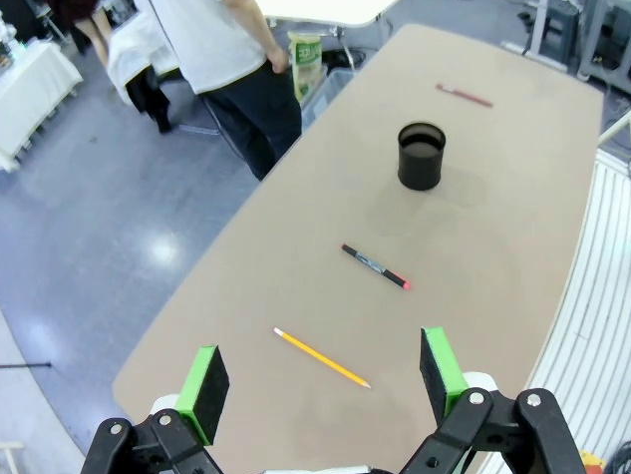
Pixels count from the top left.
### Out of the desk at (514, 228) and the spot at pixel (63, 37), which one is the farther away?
the spot at pixel (63, 37)

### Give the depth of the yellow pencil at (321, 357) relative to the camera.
1.8 feet

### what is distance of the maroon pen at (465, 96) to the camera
2.4 feet

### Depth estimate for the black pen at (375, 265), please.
1.9 feet

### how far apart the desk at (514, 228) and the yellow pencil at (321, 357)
1.3 feet

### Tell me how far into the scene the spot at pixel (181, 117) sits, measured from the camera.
7.8 feet

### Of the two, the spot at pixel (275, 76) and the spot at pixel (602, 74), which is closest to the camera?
the spot at pixel (275, 76)

